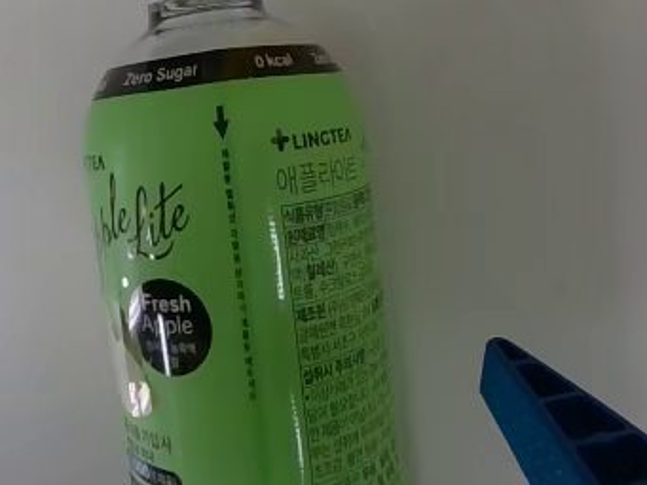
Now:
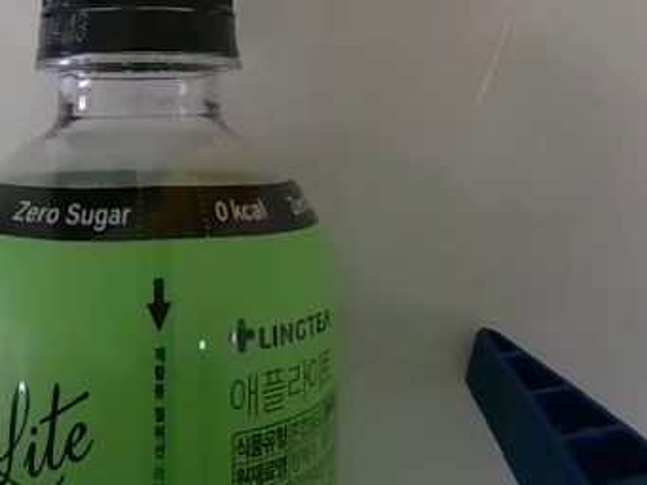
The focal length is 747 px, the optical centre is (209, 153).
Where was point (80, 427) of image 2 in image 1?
[180, 207]
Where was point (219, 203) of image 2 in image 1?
[257, 57]
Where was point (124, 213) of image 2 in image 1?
[193, 68]
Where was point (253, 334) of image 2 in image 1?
[288, 139]
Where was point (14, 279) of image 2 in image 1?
[128, 121]
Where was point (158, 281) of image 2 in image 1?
[219, 107]
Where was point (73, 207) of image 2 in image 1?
[160, 70]
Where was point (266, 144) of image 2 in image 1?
[312, 35]
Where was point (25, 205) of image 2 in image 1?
[130, 75]
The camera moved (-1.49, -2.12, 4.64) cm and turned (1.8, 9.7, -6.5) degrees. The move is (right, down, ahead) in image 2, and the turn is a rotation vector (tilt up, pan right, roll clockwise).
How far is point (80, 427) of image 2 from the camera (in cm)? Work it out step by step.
Match in image 1: (180, 207)
Lens distortion: small
Without the rotation = (180, 207) rotated by (-1.8, -9.7, 6.5) degrees = (44, 221)
Disparity in y = 221 - 427 = -206 px
Pixels from centre = 221 - 153 = 68 px
Depth = (focal length · move down - pixels from centre · move ahead) / disparity = (747 · (-2.12) - 68 · 4.64) / (-206) = (-1583.64 - 315.52) / (-206) = -1899.16 / (-206) = 9.2 cm
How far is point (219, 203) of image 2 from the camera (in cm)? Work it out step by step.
Match in image 1: (257, 57)
Lens distortion: small
Without the rotation = (257, 57) rotated by (-1.8, -9.7, 6.5) degrees = (140, 79)
Disparity in y = 79 - 203 = -124 px
Pixels from centre = 79 - 153 = -74 px
Depth = (focal length · move down - pixels from centre · move ahead) / disparity = (747 · (-2.12) - (-74) · 4.64) / (-124) = (-1583.64 - (-343.36)) / (-124) = -1240.28 / (-124) = 10.0 cm
